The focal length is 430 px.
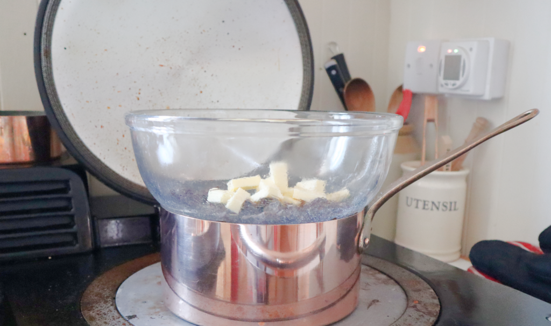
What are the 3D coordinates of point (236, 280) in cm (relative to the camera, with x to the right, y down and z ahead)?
(-4, 11, 39)

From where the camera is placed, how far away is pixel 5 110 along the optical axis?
2.30 ft

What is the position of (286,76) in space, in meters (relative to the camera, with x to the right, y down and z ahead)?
(0.02, -0.15, 0.73)

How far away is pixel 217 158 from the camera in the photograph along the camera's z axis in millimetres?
397

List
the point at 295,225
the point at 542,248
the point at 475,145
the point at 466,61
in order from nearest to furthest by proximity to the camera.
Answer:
the point at 295,225
the point at 475,145
the point at 542,248
the point at 466,61

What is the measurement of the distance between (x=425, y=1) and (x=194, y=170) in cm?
69

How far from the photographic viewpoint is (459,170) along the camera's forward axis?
783 millimetres

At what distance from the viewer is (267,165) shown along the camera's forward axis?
43 cm

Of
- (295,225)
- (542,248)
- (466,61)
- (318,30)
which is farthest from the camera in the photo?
(318,30)

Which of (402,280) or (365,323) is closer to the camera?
(365,323)

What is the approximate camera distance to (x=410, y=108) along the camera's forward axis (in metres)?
0.90

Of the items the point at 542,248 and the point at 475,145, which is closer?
the point at 475,145

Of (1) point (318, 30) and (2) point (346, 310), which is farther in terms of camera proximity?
(1) point (318, 30)

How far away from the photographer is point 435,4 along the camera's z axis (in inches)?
33.6

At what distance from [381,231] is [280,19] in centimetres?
50

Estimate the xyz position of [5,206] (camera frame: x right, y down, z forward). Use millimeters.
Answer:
(-344, 55, 544)

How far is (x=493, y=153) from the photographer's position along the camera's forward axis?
2.51ft

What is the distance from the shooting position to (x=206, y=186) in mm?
425

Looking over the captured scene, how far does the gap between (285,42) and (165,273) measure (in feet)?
1.41

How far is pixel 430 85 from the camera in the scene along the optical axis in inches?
32.7

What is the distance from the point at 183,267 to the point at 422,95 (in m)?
0.67

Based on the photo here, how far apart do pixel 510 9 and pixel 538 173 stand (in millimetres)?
276

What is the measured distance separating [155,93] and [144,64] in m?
0.05
